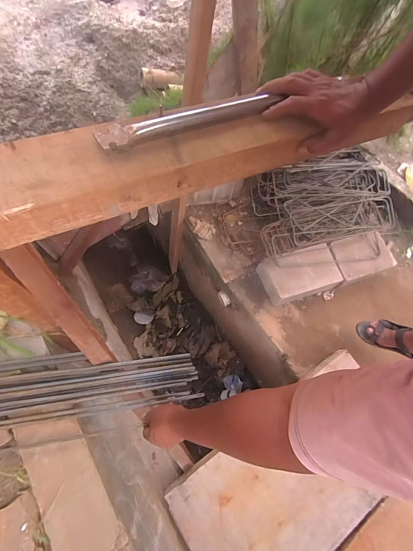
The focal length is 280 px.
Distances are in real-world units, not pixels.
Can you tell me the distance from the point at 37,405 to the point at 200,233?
962 mm

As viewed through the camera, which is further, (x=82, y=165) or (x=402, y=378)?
(x=82, y=165)

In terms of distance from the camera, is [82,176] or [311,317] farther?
[311,317]

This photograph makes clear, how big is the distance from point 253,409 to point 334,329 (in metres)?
1.01

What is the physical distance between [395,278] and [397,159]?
29.25 inches

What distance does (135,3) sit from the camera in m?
1.31

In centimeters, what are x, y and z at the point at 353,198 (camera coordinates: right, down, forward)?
(69.6, -36.3, 133.1)

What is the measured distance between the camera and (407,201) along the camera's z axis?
4.708 ft

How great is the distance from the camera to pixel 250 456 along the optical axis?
1.172 feet

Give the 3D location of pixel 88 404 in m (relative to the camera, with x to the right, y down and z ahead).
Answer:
(-0.248, 0.270, 0.592)

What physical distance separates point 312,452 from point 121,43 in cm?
137.0

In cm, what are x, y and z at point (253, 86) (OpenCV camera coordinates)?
(16.8, -67.7, 101.1)

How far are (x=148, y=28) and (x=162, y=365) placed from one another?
4.525ft

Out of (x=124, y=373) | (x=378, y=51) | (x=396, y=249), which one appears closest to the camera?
(x=124, y=373)

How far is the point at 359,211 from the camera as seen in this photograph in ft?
4.34

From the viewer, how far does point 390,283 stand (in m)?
1.32

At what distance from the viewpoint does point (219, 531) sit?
0.87 metres

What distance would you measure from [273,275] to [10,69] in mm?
1231

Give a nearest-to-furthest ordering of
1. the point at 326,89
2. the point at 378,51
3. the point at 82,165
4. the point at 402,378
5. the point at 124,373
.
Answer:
the point at 402,378, the point at 82,165, the point at 326,89, the point at 124,373, the point at 378,51

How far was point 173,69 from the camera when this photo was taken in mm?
1108

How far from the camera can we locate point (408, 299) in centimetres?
127.9

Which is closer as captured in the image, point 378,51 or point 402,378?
point 402,378

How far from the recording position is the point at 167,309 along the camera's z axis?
5.761 feet
